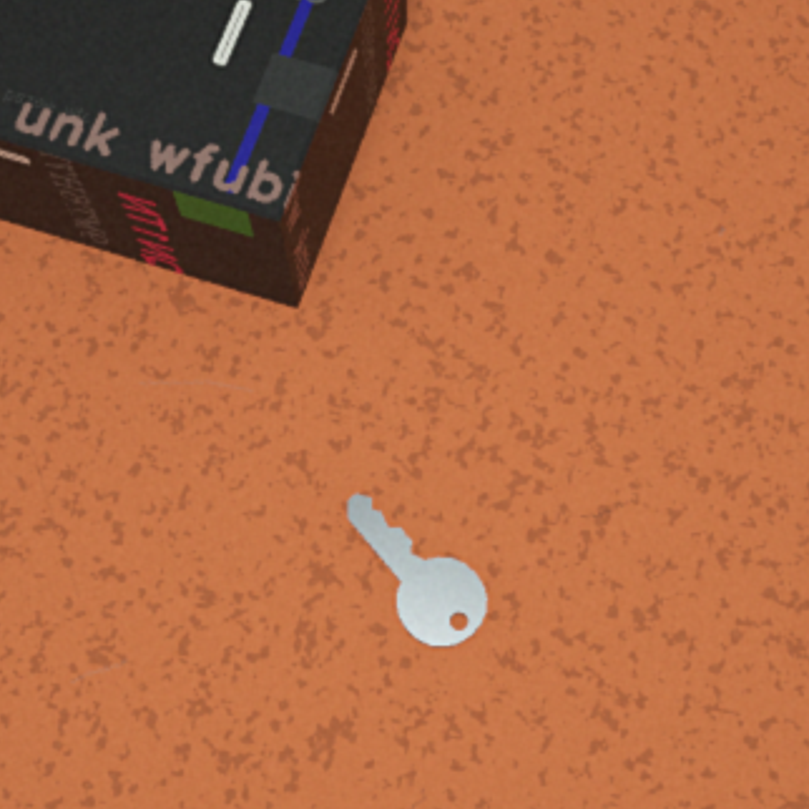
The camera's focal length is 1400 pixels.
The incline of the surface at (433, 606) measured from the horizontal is 0°.
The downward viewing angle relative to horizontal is 70°.
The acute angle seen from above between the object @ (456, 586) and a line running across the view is 41°.
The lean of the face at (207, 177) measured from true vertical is 90°.
